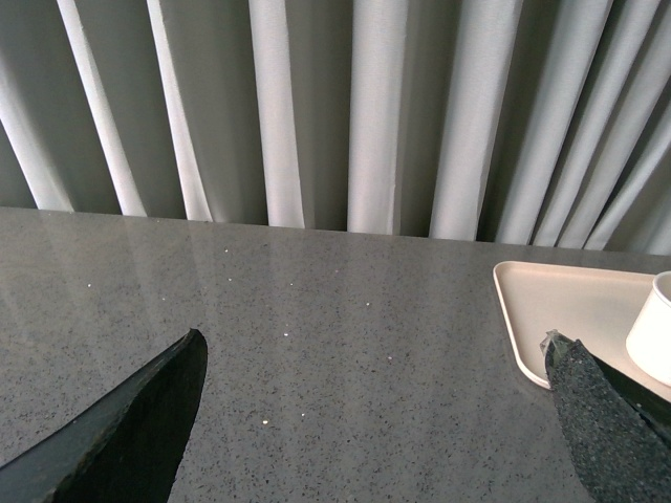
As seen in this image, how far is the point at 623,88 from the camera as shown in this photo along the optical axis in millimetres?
496

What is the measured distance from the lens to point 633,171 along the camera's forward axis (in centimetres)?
55.6

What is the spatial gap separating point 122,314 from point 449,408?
1.227 ft

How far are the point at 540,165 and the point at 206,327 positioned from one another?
0.479 meters

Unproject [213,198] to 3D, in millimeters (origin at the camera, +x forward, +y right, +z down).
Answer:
(662, -192, -94)

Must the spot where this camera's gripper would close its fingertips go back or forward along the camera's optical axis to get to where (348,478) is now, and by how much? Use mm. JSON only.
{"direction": "forward", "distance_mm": 219}

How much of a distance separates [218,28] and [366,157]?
25.8 cm

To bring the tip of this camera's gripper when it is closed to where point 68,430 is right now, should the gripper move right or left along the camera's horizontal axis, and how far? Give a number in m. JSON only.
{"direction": "left", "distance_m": 0.052}

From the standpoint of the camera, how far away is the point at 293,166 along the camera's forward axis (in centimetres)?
60.9

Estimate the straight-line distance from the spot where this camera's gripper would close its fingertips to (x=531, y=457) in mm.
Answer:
314

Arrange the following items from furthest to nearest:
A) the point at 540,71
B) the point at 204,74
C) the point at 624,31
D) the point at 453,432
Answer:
the point at 204,74, the point at 540,71, the point at 624,31, the point at 453,432

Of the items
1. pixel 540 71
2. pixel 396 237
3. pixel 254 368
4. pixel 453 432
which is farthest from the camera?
pixel 396 237

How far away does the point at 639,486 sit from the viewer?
0.236 feet

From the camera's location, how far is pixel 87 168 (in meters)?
0.711

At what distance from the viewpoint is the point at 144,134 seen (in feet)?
2.099

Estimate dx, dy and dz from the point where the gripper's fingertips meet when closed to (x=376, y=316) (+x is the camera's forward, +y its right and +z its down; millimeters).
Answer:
(385, 40, 47)

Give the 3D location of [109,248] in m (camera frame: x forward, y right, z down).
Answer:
(0.614, -0.332, -0.014)

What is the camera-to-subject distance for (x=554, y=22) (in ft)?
1.601

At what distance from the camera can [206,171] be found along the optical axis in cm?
62.9

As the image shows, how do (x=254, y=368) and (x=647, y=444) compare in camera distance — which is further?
(x=254, y=368)

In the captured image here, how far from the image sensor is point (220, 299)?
513 mm

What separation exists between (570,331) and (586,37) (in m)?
0.331

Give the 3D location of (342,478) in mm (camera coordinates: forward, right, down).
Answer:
(321, 6, 170)

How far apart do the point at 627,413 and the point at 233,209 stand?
26.35 inches

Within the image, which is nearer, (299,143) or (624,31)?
(624,31)

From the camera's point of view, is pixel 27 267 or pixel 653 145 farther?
pixel 27 267

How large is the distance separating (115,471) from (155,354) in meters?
0.399
